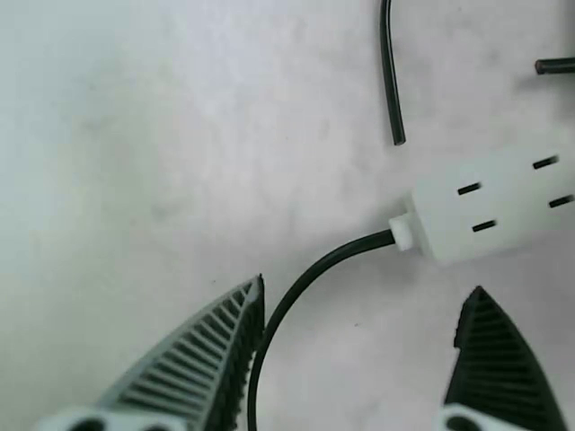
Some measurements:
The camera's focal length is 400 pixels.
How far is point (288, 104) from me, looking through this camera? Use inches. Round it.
That's 6 inches.
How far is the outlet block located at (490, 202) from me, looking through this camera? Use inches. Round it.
That's 5 inches.
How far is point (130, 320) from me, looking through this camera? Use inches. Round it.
That's 6 inches.
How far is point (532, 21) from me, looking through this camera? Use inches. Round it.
That's 5 inches.
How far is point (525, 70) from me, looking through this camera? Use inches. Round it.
That's 5 inches.
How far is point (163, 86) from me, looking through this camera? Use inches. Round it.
That's 6 inches.
